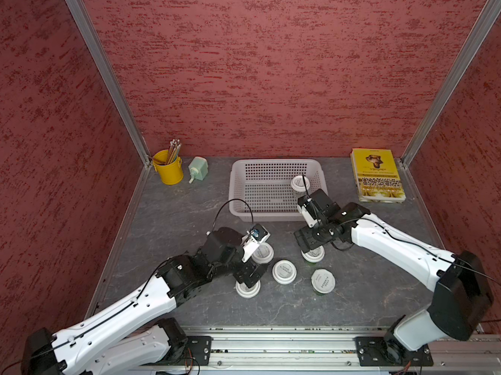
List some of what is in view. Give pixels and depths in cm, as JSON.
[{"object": "pencils bunch", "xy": [174, 147], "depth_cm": 103.6}, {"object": "yellow book", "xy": [376, 173], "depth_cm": 114.5}, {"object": "aluminium base rail", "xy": [458, 350], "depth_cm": 77.6}, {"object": "yogurt cup", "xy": [284, 272], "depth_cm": 83.7}, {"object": "yellow pencil cup", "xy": [171, 173], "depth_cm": 110.1}, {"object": "yogurt cup bottom right green", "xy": [323, 280], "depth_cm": 82.2}]
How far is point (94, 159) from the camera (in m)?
0.89
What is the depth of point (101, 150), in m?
0.93
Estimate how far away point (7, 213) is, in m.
0.59
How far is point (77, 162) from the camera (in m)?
0.81
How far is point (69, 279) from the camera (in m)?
0.79
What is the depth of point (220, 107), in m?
1.07
